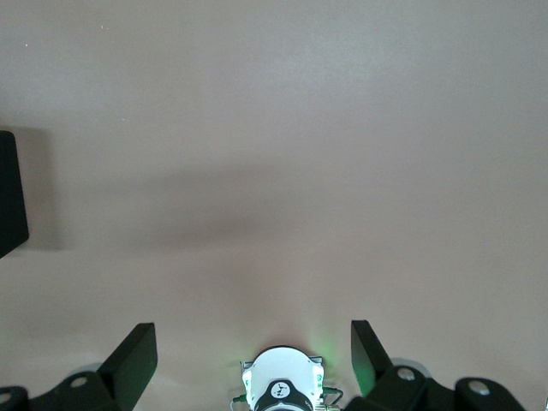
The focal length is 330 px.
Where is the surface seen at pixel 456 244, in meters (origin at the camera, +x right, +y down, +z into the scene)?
(0.371, 0.077, 0.677)

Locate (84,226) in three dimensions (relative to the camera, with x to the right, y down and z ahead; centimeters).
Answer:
(-39.4, 4.0, 67.6)

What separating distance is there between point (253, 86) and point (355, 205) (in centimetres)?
29.9

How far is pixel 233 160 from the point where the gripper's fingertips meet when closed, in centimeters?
49.7

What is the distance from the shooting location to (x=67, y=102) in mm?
606

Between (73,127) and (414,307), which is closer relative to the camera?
(73,127)

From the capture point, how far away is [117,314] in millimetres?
735

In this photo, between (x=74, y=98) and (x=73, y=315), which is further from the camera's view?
(x=73, y=315)

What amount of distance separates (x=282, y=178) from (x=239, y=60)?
0.743 feet

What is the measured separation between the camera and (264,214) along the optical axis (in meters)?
0.663

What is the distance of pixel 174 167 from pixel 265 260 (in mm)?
263

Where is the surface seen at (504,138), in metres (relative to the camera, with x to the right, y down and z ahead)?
(0.428, -0.129, 0.615)

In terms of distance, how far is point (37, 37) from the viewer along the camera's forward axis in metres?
0.575

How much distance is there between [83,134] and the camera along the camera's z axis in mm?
622

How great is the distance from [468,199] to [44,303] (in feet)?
3.038

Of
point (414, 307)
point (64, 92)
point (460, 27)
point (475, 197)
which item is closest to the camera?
point (460, 27)

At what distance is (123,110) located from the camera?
0.609m

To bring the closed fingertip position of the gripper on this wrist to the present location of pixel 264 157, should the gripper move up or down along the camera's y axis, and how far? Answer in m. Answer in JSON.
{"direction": "up", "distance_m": 0.154}

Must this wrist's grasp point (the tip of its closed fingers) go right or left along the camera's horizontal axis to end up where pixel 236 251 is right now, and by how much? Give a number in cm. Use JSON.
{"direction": "left", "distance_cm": 7.1}

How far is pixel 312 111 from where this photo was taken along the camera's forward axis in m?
0.606

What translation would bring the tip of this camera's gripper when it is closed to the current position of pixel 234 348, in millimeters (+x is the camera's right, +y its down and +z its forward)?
(-85, 264, 593)

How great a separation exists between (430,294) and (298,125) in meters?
0.457

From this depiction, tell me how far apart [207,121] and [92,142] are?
22.7cm

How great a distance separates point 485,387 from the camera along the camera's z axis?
93 mm

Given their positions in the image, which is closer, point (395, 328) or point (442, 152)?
point (442, 152)

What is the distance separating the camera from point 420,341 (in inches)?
29.33

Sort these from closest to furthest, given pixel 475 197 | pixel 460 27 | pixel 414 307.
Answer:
1. pixel 460 27
2. pixel 475 197
3. pixel 414 307
